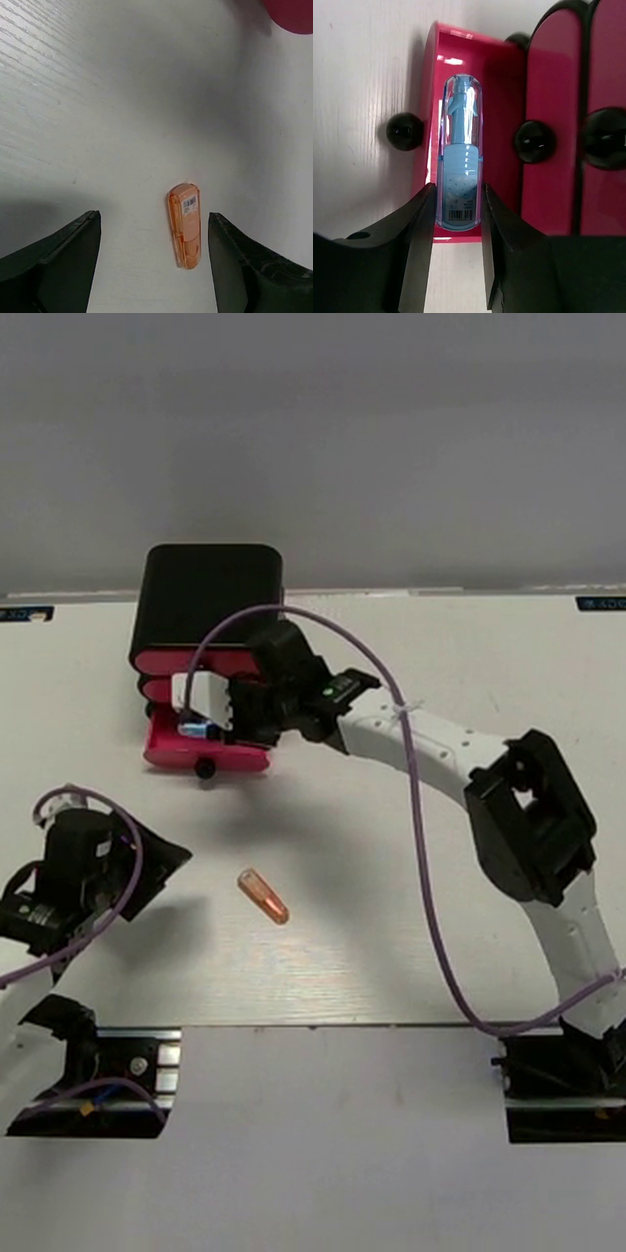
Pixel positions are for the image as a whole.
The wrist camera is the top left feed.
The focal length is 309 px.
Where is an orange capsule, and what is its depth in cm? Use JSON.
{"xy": [183, 224], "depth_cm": 25.5}
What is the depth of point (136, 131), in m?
0.21
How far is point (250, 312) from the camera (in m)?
0.07
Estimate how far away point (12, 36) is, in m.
0.15
